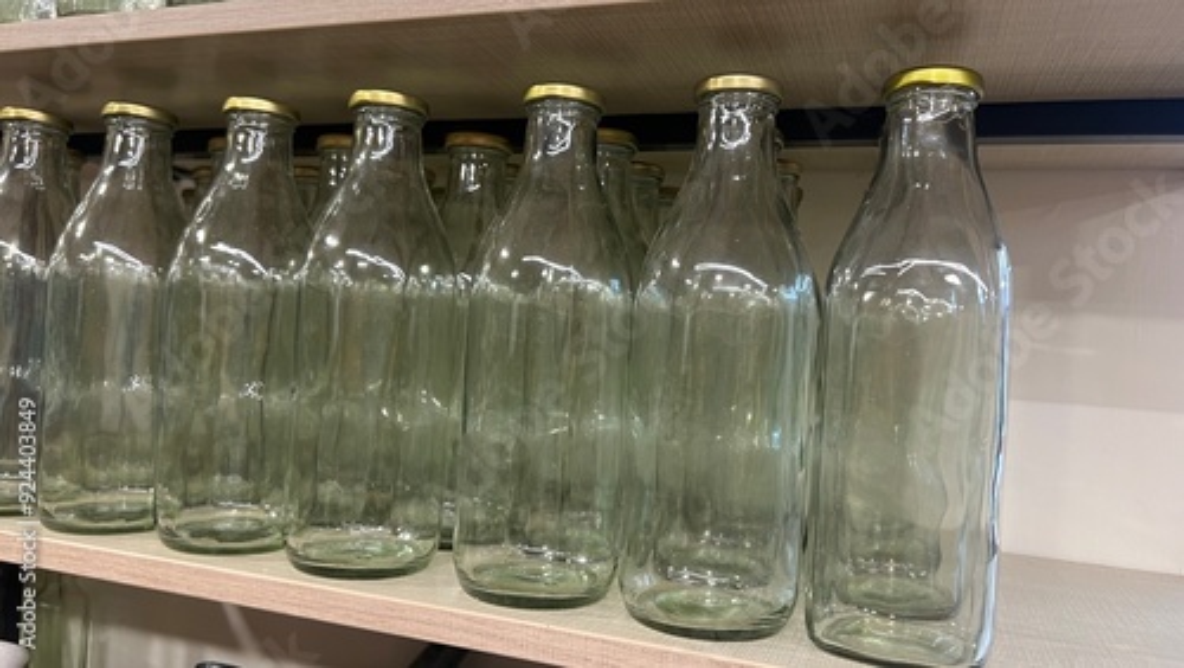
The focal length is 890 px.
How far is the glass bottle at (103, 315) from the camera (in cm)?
77.1
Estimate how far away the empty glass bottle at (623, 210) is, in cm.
73.8
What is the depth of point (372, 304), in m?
0.680
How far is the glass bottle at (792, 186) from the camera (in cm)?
73.1
